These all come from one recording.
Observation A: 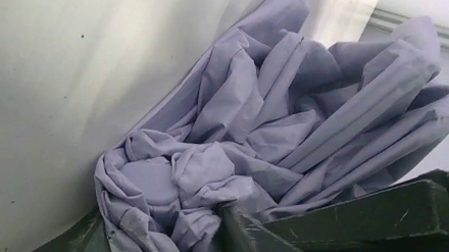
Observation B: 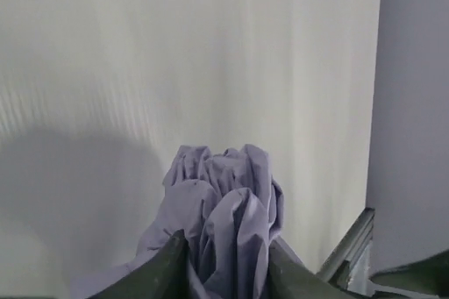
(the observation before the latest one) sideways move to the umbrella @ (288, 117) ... right by 6.3 cm
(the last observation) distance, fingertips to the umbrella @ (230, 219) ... 3.2 cm
